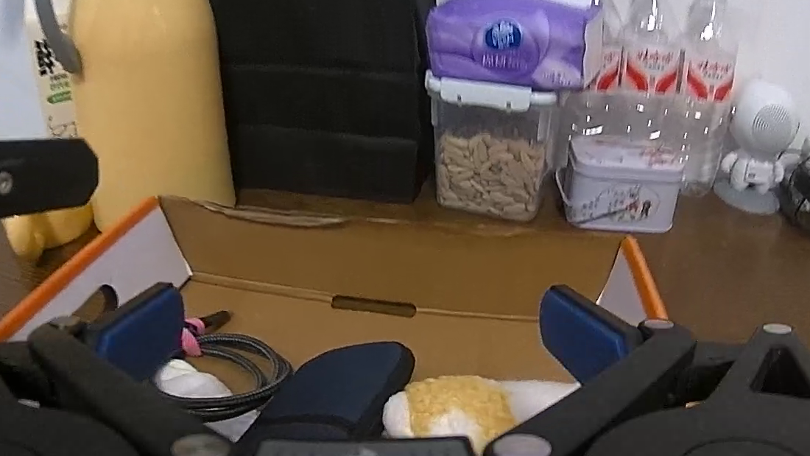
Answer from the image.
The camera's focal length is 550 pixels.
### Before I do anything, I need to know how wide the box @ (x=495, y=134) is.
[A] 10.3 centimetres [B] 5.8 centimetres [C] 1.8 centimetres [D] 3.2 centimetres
A

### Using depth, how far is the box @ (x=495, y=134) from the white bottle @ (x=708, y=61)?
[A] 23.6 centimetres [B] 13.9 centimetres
A

